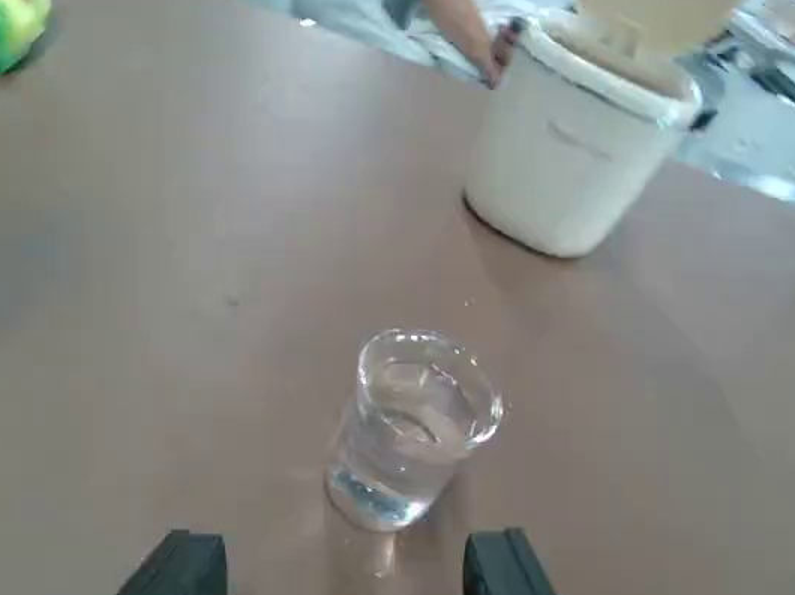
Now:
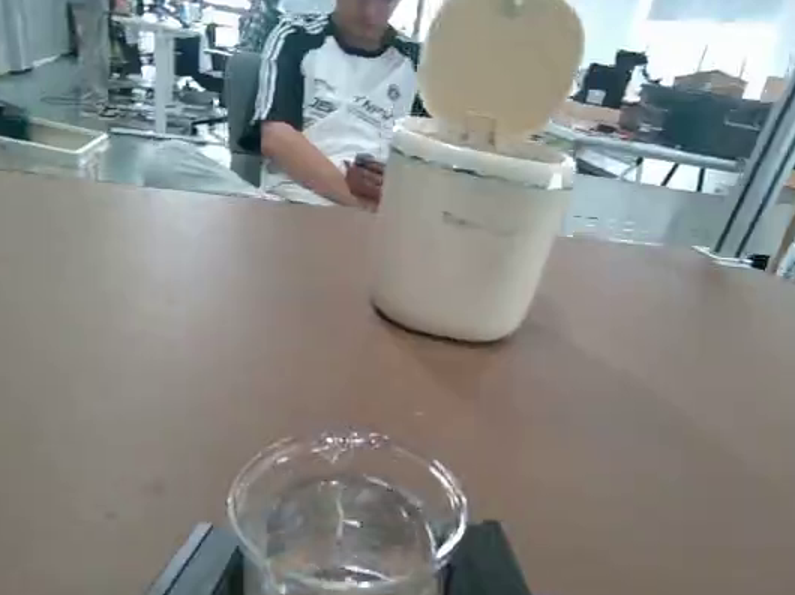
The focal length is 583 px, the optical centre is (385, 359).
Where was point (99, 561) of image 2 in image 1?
[183, 346]
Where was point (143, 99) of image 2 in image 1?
out of view
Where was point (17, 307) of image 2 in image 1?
[155, 120]
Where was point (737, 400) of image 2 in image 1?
[777, 378]
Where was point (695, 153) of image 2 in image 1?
out of view
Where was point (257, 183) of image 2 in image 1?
[403, 25]
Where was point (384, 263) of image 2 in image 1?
[483, 156]
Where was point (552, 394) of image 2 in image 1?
[596, 322]
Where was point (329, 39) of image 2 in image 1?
out of view
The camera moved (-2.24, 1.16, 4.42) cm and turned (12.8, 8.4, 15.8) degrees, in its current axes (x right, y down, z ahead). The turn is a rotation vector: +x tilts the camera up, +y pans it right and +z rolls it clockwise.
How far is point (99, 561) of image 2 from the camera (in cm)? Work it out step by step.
Match in image 1: (183, 346)
Lens distortion: small
Corrected for the turn = (183, 346) rotated by (-12.8, -8.4, -15.8) degrees = (97, 554)
Parallax in y = 554 - 561 = -7 px, too small to triangulate
Depth by eye ≈ 21.6 cm
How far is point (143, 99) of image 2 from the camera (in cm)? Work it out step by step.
Match in image 1: out of view, so can't triangulate
Depth by eye ≈ 515.1 cm
